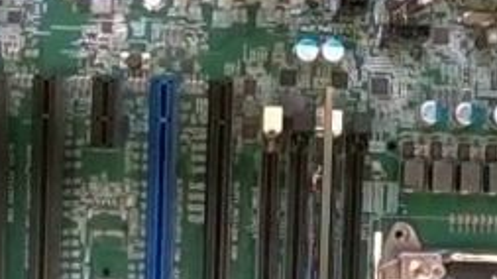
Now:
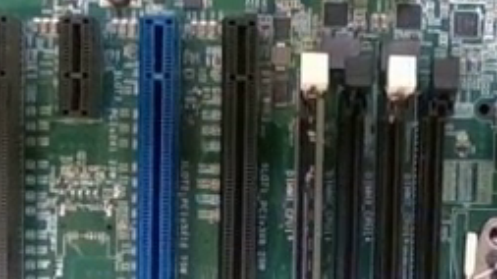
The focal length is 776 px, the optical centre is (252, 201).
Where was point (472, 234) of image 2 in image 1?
[382, 234]
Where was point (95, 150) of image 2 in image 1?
[114, 171]
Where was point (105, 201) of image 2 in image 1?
[121, 208]
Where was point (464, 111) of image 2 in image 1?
[378, 147]
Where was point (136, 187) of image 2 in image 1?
[145, 198]
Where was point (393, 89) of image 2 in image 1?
[327, 132]
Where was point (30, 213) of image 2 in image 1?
[66, 216]
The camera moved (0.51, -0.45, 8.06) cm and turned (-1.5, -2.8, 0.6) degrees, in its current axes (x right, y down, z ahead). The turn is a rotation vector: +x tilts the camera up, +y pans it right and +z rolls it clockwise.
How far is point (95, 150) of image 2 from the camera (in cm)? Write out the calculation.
In image 1: (114, 171)
Lens distortion: small
Corrected for the turn = (114, 171) rotated by (1.5, 2.8, -0.6) degrees = (152, 152)
Shift in x = 152 - 95 = 57 px
Pixels from centre = 152 - 252 = -100 px
Depth = (focal length * move right - pixels from centre * move ahead) / shift = (776 * 0.51 - (-100) * 8.06) / 57 = (395.76 - (-806)) / 57 = 1201.76 / 57 = 21.1 cm
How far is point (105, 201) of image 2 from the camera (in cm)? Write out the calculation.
In image 1: (121, 208)
Lens distortion: small
Corrected for the turn = (121, 208) rotated by (1.5, 2.8, -0.6) degrees = (160, 189)
Shift in x = 160 - 105 = 55 px
Pixels from centre = 160 - 252 = -92 px
Depth = (focal length * move right - pixels from centre * move ahead) / shift = (776 * 0.51 - (-92) * 8.06) / 55 = (395.76 - (-741.52)) / 55 = 1137.28 / 55 = 20.7 cm
